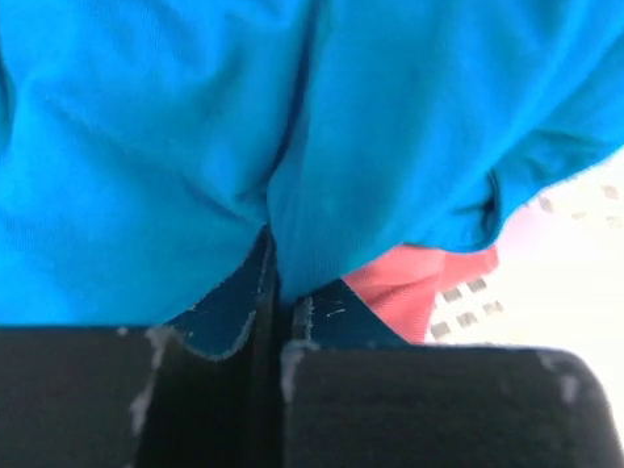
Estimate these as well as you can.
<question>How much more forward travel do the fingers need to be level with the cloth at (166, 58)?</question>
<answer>1.5 in.</answer>
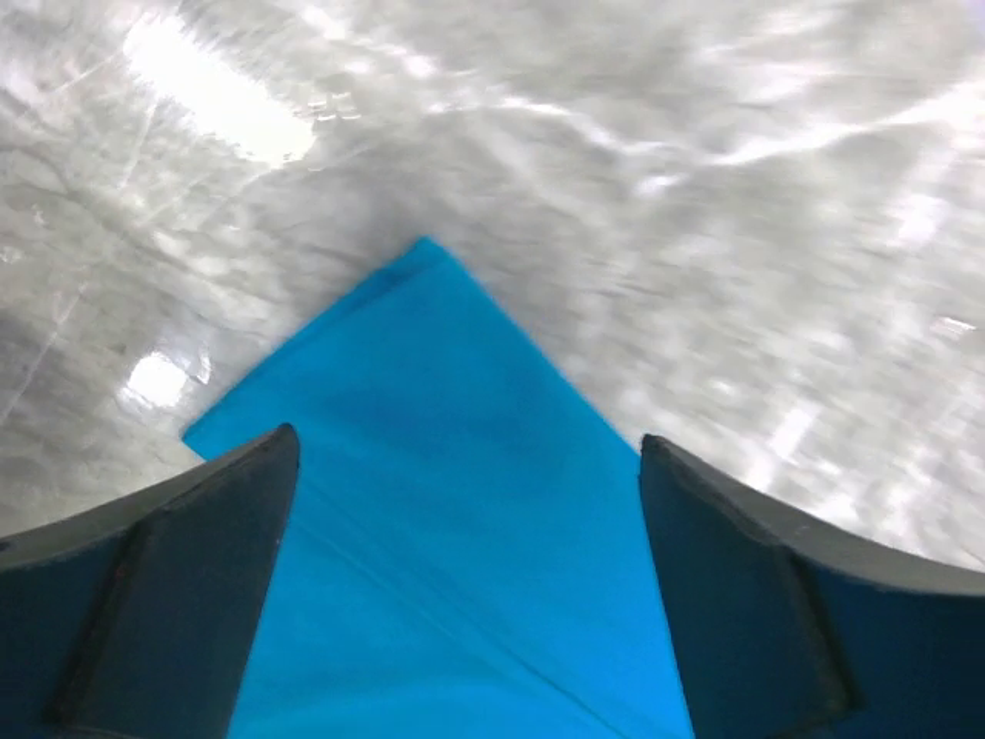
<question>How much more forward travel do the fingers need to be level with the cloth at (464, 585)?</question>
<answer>0.6 in.</answer>
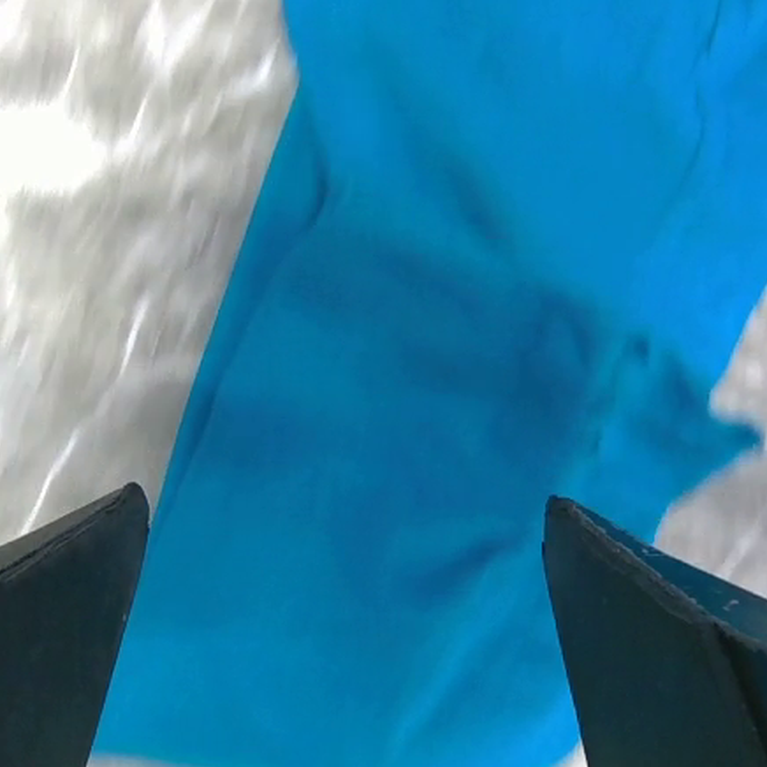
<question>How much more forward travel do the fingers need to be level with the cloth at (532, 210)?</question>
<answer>5.2 in.</answer>
